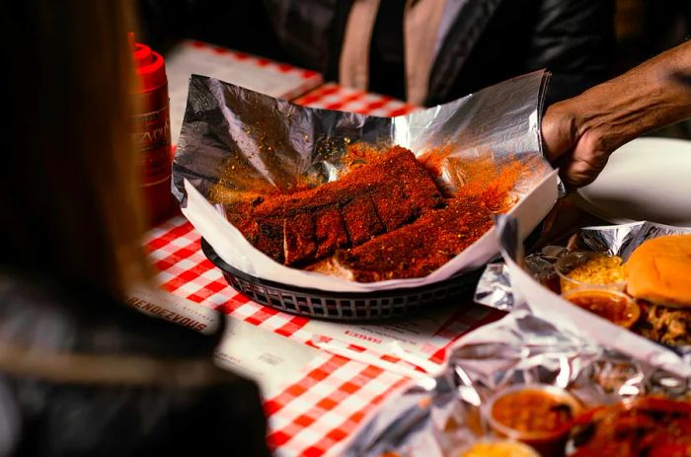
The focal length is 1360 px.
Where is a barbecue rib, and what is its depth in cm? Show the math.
Pixel: (342, 209)
Endpoints: (251, 241), (430, 180)
Size in pixels = sqrt((430 - 251)**2 + (241 - 180)**2) = 189 px
Physical size ~ 15.7 cm
Depth = focal length * physical size / size in pixels = 1360 * 15.7 / 189 = 113.0 cm
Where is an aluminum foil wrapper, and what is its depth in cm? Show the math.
Pixel: (321, 145)
Endpoints: (173, 169), (540, 148)
Size in pixels = sqrt((540 - 173)**2 + (169 - 148)**2) = 368 px
Physical size ~ 32.3 cm
Depth = focal length * physical size / size in pixels = 1360 * 32.3 / 368 = 119.4 cm
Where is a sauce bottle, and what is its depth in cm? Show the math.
Pixel: (153, 133)
Endpoints: (131, 33), (159, 220)
Size in pixels = sqrt((159 - 131)**2 + (220 - 33)**2) = 189 px
Physical size ~ 15.7 cm
Depth = focal length * physical size / size in pixels = 1360 * 15.7 / 189 = 113.0 cm
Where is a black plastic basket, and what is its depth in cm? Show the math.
Pixel: (344, 299)
Endpoints: (229, 283), (470, 295)
Size in pixels = sqrt((470 - 229)**2 + (295 - 283)**2) = 241 px
Physical size ~ 18.1 cm
Depth = focal length * physical size / size in pixels = 1360 * 18.1 / 241 = 102.1 cm
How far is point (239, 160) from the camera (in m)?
1.187
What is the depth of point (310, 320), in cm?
104.1
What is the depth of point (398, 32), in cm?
164.5
